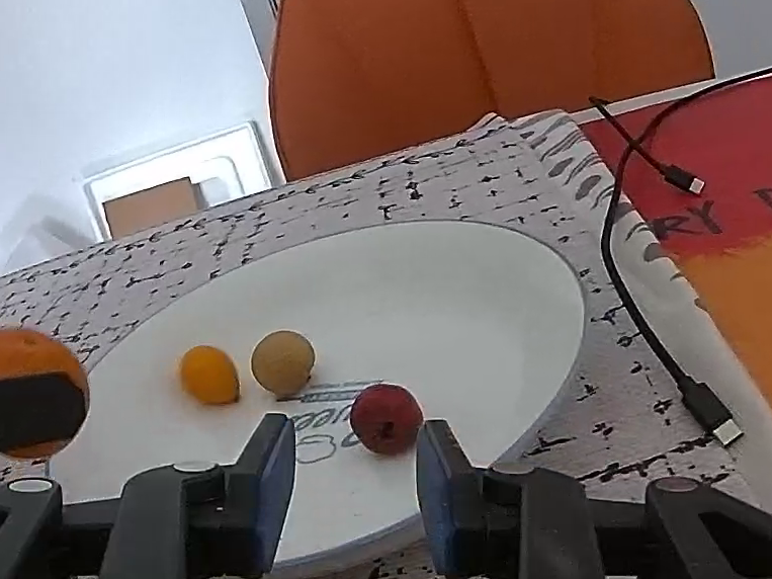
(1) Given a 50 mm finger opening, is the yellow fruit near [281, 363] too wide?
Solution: No.
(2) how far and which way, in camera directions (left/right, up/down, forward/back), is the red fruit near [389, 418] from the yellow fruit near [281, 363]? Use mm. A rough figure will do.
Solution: Right 41 mm; down 11 mm; back 54 mm.
